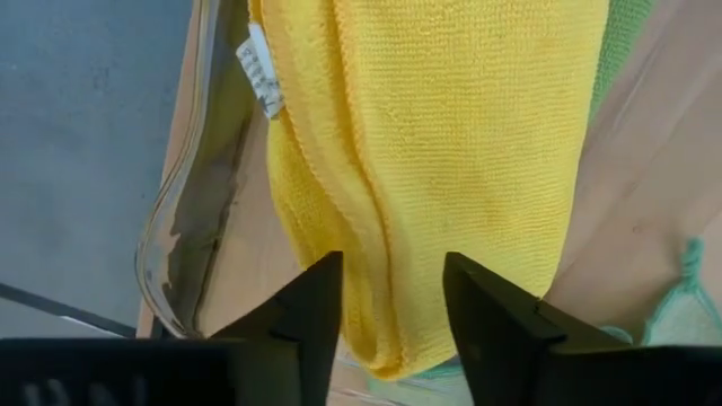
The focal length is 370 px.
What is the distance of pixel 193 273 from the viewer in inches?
8.72

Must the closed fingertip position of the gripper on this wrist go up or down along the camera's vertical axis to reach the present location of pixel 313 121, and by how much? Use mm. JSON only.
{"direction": "up", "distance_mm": 45}

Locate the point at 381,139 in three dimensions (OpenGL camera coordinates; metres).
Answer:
(0.005, 0.020, -0.110)

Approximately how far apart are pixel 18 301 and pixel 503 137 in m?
1.716

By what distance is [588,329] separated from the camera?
0.062m

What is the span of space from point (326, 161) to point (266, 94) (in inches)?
1.13

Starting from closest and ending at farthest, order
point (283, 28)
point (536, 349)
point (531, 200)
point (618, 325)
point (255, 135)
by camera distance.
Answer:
point (536, 349) → point (283, 28) → point (531, 200) → point (255, 135) → point (618, 325)

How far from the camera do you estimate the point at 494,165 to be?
0.392ft

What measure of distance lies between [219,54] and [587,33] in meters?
0.148

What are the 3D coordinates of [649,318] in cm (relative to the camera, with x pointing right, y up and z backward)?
(16.8, -6.6, -21.2)

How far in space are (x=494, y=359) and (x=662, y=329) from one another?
0.681 feet

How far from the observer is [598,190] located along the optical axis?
184 mm

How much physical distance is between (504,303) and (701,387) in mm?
37

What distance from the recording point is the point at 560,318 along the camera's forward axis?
0.222 feet

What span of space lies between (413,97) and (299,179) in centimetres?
4.4

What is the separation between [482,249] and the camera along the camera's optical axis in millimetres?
128

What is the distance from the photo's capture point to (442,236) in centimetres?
12.0

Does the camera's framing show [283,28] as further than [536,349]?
Yes

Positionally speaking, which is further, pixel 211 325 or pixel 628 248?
pixel 211 325

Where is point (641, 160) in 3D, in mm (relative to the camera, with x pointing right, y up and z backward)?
(136, 22, -177)

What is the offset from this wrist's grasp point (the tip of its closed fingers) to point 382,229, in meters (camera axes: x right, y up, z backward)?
(-0.004, 0.012, -0.005)

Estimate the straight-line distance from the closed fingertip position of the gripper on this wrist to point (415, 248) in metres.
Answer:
0.011

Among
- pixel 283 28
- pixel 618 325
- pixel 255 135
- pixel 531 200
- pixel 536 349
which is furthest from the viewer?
pixel 618 325

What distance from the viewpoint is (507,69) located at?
110mm

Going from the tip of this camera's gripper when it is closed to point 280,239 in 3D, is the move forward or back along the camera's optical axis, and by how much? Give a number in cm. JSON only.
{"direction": "forward", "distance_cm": 10.1}

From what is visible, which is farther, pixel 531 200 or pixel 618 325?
pixel 618 325

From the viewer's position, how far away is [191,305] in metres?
0.232
